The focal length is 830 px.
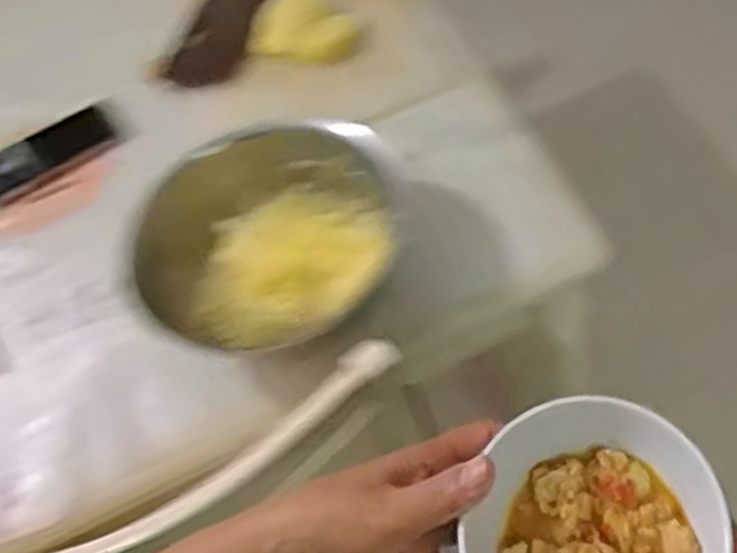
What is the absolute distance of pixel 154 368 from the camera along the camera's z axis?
790 millimetres

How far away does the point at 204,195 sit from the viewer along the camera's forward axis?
2.700ft

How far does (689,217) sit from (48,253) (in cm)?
105.5

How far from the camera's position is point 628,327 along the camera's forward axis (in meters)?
1.448

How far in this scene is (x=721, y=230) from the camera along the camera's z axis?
140.6 centimetres

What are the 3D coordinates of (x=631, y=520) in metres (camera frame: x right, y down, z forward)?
(0.119, 0.111, 0.373)

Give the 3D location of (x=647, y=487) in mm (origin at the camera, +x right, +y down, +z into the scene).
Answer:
(130, 98, 380)

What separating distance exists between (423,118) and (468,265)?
22.6 cm

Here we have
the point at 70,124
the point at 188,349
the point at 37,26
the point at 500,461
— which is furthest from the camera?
the point at 37,26

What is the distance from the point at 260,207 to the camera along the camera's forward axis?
0.826 m

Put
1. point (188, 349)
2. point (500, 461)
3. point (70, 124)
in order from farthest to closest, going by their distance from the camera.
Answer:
point (70, 124)
point (188, 349)
point (500, 461)

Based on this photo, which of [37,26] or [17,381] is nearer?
[17,381]

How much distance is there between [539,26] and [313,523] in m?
1.818

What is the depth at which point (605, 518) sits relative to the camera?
0.375 metres

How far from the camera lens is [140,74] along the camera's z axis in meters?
1.029

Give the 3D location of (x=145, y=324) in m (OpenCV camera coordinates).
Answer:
(-0.199, 0.040, 0.832)

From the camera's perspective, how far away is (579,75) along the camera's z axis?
6.230 feet

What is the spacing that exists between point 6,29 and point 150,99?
237 mm

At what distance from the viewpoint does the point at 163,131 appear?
0.975 meters

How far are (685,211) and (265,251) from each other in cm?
95.1

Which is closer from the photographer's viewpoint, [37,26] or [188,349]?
[188,349]

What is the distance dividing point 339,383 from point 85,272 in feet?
1.138
